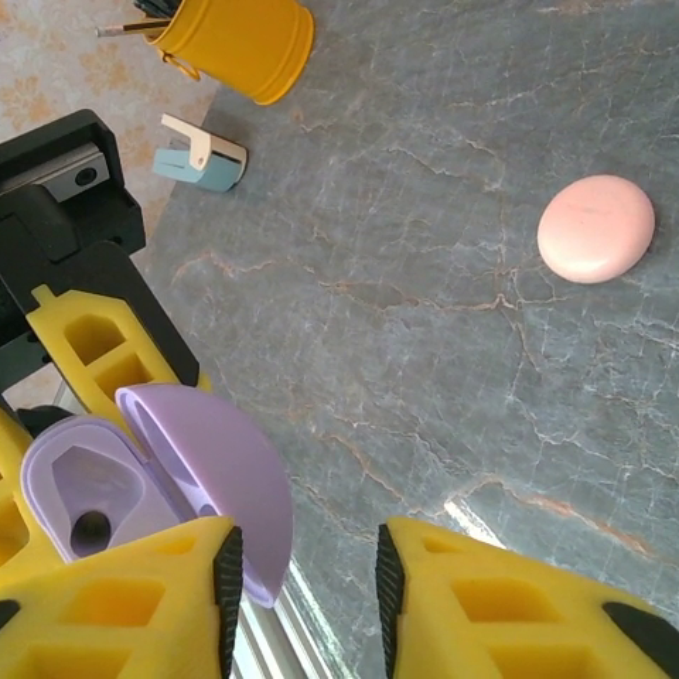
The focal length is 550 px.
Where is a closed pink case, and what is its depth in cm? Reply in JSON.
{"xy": [597, 228], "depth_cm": 24.3}
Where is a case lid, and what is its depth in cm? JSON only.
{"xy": [210, 483], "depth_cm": 9.2}
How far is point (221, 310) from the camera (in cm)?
50.8
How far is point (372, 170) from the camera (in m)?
0.391
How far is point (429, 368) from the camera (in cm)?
32.2
